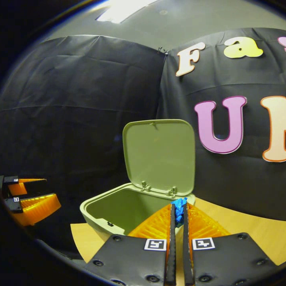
**Pixel 231,219 or the bin at 112,210: which one is farther away from the camera?**
It's pixel 231,219.

**I'd like to know which is nearer the camera: pixel 200,113 or pixel 221,162.**
Going with pixel 221,162.

**Does pixel 145,102 fall at a range of less than 0.4m from the camera? (Y/N)**
N

**Guess how far pixel 259,173 is from the lens. Round it.**
The camera is 0.32m from pixel 259,173.

